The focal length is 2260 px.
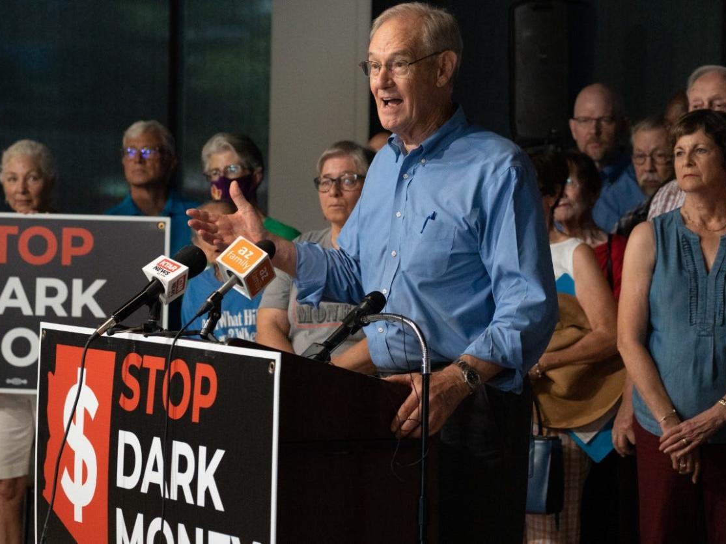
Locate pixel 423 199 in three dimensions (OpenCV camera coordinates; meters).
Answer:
(0.13, -0.15, 4.73)

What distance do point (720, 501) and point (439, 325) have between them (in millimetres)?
1983

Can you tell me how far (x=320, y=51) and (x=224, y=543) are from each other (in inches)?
298

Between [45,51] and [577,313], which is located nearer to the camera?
[577,313]

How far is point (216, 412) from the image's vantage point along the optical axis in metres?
4.01

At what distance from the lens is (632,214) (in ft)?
27.9

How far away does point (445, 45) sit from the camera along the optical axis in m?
4.80

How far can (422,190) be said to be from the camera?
15.6ft

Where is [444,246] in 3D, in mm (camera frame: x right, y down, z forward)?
(166, -51, 4614)

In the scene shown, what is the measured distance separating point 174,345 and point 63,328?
0.66 metres

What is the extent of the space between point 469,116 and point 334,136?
1.55 m

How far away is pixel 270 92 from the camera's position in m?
11.9

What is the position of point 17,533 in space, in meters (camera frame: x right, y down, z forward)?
(-1.27, 0.96, 8.26)

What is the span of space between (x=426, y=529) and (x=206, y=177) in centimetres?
517

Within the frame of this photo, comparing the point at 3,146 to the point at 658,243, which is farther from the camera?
the point at 3,146

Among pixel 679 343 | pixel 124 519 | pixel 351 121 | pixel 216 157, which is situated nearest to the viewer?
pixel 124 519

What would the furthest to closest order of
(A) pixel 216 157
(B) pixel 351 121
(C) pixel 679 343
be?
(B) pixel 351 121, (A) pixel 216 157, (C) pixel 679 343

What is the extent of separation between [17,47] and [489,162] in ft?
27.5

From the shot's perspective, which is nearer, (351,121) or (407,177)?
(407,177)

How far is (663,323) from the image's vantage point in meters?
6.56

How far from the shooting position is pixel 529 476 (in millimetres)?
6630

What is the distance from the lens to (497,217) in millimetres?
4555

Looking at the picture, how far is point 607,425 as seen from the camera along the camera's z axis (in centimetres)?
750
